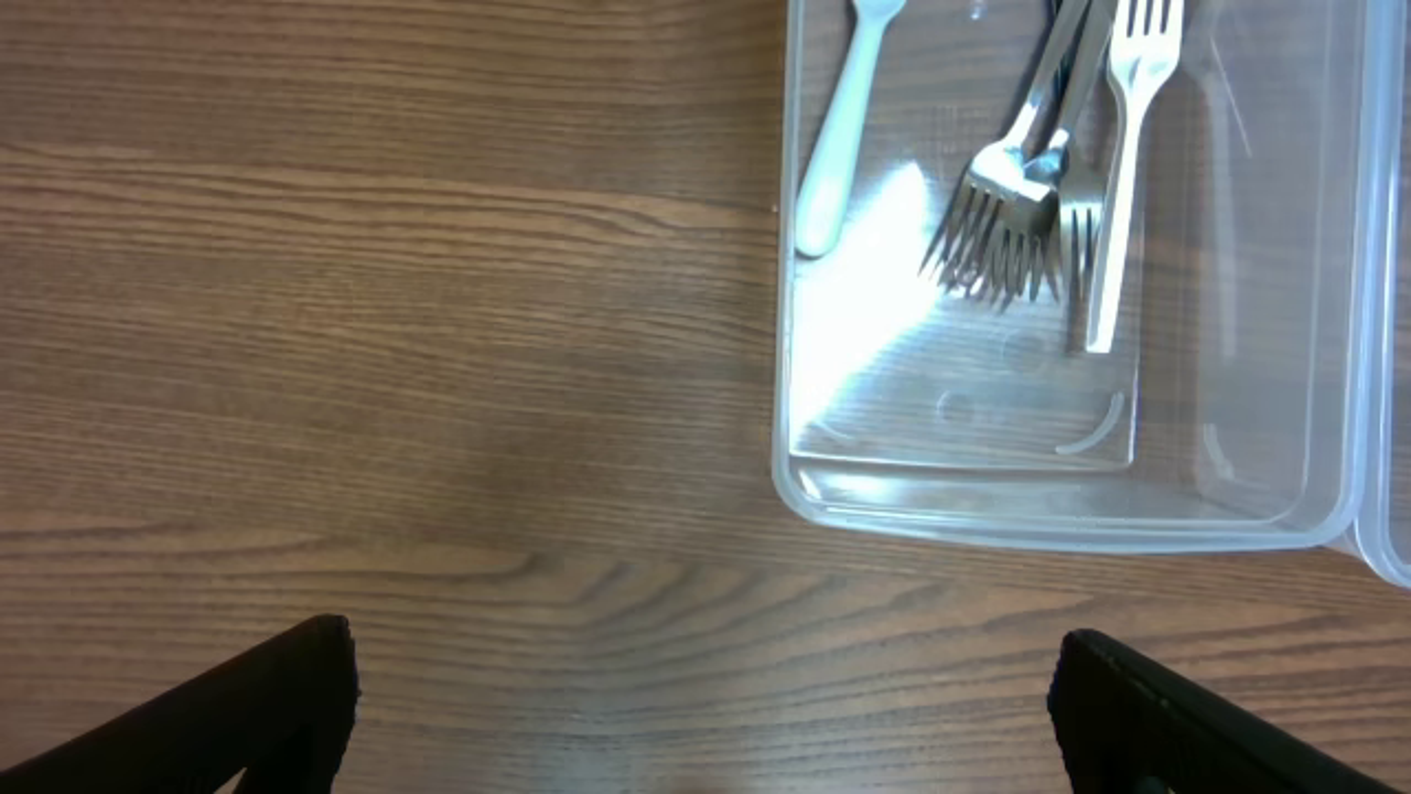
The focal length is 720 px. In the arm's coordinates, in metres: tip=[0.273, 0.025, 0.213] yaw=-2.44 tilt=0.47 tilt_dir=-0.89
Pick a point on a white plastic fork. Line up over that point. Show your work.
White plastic fork: at (1143, 56)
Where the gripper would land: (699, 485)
Gap right in the image ≈ 0.190 m
Gap up in the image ≈ 0.188 m
Image right, in the arm's axes = (cos(yaw), sin(yaw)) = (cos(-2.44), sin(-2.44)) = (-0.764, -0.645)
Image up, in the arm's axes = (-sin(yaw), cos(yaw)) = (0.645, -0.764)
Move = gap right × image right + gap up × image up = 0.190 × (-0.764, -0.645) + 0.188 × (0.645, -0.764) = (-0.024, -0.266) m
New position = tip + move = (0.273, 0.025) + (-0.024, -0.266) = (0.249, -0.241) m
Distance to move = √((-0.024)² + (-0.266)²) = 0.267 m
Lined up already (within 0.02 m)? 0.267 ≥ 0.02, so no
